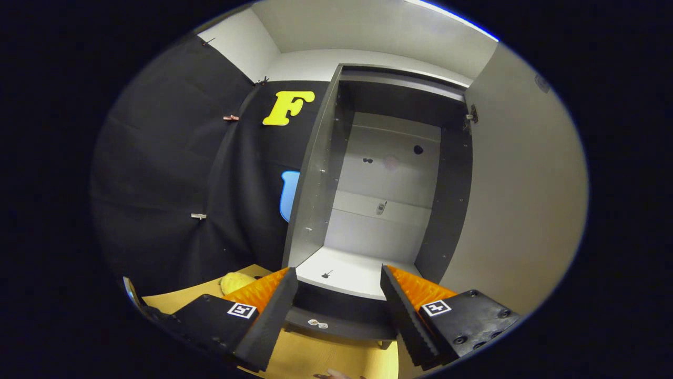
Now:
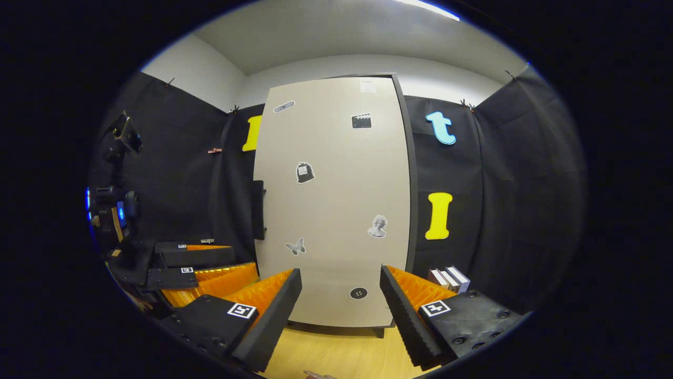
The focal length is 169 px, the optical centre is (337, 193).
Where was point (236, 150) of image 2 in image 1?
[255, 122]
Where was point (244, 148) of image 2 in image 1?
[265, 121]
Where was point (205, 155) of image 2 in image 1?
[220, 121]
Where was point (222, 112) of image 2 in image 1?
[249, 81]
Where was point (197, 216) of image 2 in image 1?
[194, 186]
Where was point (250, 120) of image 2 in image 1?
[279, 94]
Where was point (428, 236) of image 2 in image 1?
hidden
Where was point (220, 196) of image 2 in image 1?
[225, 168]
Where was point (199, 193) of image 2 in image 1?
[201, 161]
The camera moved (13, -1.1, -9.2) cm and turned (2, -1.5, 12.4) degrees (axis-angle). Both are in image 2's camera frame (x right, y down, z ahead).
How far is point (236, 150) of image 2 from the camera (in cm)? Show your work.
Same point in image 1: (255, 122)
Lens distortion: too large to triangulate
Depth: about 99.6 cm
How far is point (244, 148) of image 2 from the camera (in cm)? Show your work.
Same point in image 1: (265, 121)
Lens distortion: too large to triangulate
Depth: about 98.7 cm
